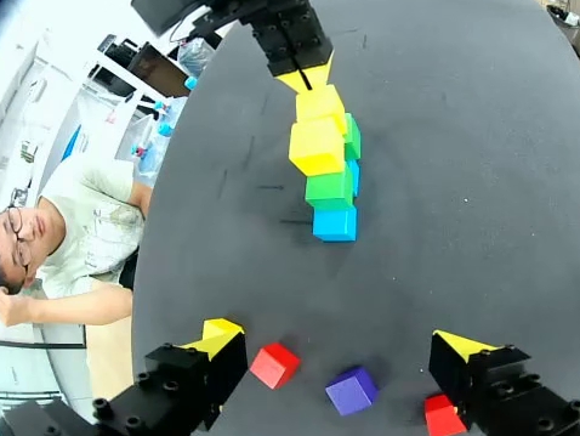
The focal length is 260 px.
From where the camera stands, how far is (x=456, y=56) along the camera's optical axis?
0.723ft

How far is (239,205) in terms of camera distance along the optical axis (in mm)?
297

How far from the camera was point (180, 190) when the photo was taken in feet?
1.201

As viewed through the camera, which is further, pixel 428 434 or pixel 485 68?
pixel 485 68

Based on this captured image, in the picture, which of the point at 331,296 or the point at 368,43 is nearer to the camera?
the point at 331,296

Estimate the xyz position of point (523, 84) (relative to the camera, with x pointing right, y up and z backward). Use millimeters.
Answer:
(257, 170, -172)

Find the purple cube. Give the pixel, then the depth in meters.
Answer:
(352, 390), 0.160 meters

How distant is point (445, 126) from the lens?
0.681 ft

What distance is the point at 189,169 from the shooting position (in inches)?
14.48

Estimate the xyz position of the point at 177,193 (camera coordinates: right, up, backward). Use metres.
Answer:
(-0.174, 0.039, -0.367)

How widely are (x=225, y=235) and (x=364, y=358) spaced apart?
20.3 centimetres

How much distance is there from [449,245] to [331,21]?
399 millimetres

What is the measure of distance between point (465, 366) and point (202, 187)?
0.347m

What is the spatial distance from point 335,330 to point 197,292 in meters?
0.182

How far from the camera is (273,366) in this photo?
0.198 meters

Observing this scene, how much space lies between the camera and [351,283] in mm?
214

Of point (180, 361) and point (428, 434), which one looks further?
point (428, 434)

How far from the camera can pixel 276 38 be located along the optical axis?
6.02 inches
